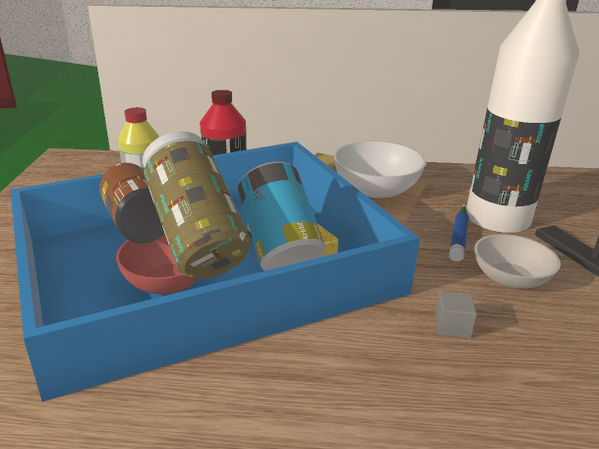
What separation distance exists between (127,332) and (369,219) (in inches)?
12.49

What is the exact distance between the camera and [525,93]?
2.237ft

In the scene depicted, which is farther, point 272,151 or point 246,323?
point 272,151

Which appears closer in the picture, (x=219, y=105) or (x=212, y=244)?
(x=212, y=244)

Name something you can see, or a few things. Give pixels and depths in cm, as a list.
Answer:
- marker (459, 236): 72.6 cm
- can (279, 215): 59.5 cm
- bowl (379, 164): 90.9 cm
- bottle (523, 116): 69.4 cm

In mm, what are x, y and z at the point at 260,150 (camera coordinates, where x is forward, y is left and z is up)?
(805, 57, 107)

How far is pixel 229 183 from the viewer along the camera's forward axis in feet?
2.65

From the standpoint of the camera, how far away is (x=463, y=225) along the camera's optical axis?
2.463 ft

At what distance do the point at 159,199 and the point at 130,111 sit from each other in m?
0.28

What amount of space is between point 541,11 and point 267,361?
500 millimetres

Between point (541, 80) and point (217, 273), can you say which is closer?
point (217, 273)

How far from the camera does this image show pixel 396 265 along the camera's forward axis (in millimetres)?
613

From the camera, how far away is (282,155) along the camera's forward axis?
2.713ft

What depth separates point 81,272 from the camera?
2.145 feet

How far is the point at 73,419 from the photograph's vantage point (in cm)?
47.3

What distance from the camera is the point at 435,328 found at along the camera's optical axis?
59.6 centimetres

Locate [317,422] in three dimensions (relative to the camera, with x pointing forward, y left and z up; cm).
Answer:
(48.3, -1.5, -17.2)

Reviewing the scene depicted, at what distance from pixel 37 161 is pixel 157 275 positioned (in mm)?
436
